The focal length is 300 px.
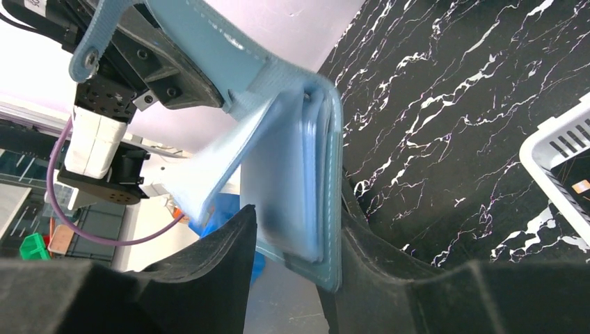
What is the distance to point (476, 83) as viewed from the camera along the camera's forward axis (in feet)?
1.271

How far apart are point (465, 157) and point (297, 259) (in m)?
0.321

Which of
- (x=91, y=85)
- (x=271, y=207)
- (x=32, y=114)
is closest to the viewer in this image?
(x=271, y=207)

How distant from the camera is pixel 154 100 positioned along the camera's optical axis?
226 mm

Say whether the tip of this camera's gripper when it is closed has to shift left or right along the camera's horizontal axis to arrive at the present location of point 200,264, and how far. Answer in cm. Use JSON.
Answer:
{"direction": "left", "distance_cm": 2.2}

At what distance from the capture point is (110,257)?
2.252 metres

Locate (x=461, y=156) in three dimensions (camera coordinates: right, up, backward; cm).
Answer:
(20.9, 1.7, -37.8)

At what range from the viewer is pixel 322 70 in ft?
2.434

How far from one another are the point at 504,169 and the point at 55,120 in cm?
86.4

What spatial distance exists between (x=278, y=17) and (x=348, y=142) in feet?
1.081

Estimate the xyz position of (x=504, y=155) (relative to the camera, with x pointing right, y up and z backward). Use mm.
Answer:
(234, 16, -335)

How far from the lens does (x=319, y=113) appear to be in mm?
117

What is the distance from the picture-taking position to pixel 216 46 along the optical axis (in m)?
0.137

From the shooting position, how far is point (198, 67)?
0.518 ft

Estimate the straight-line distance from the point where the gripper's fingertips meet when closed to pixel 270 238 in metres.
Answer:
0.018

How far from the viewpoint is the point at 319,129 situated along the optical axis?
11.8cm

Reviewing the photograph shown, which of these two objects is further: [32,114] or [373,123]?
[32,114]

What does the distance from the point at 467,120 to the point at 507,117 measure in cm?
4.7

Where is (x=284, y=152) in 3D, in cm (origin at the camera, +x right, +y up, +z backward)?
(-0.5, 0.7, -13.0)

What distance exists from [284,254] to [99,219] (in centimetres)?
274.0

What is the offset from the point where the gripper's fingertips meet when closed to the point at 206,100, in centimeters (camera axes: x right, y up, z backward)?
(-4.8, 5.8, -2.2)

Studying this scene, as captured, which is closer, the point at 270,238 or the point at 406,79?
the point at 270,238

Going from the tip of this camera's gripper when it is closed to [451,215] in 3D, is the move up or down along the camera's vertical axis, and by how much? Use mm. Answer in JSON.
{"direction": "down", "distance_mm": 36}

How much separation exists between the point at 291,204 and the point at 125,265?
8.515 ft

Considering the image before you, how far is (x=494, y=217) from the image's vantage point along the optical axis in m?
0.325

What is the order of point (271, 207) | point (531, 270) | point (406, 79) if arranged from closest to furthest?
point (531, 270), point (271, 207), point (406, 79)

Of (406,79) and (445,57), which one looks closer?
(445,57)
